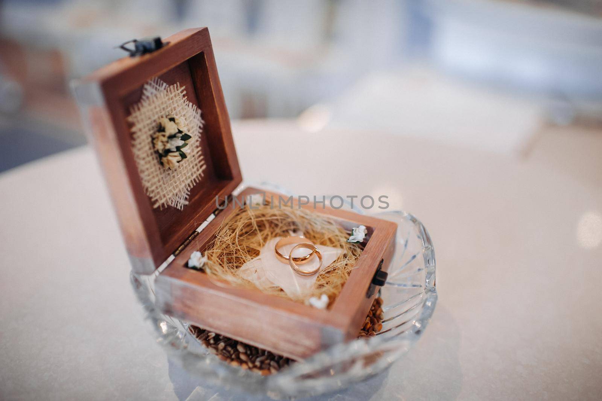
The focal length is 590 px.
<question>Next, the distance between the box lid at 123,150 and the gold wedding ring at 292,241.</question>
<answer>approx. 10.5 cm</answer>
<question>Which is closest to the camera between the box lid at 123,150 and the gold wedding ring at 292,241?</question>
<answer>the box lid</answer>
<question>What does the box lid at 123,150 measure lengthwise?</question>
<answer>approx. 10.2 cm</answer>
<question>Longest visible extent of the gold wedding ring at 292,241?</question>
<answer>approx. 2.1 cm</answer>
